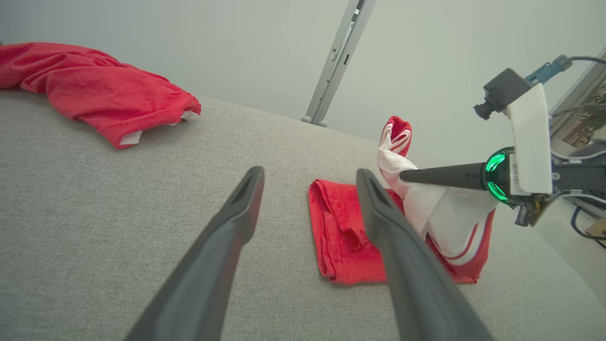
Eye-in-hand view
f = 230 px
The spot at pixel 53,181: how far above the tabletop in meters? 0.000 meters.
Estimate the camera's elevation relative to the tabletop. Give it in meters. 0.221 meters.
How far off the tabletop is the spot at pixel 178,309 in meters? 0.155 meters.
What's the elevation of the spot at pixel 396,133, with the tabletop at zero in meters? 0.118 meters.
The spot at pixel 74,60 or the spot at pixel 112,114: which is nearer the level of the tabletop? The spot at pixel 112,114.
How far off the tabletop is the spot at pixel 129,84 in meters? 0.051 meters.
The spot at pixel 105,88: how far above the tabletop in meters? 0.044 meters.
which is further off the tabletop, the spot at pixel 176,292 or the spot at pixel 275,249 The spot at pixel 176,292.
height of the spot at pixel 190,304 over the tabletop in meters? 0.155 meters.
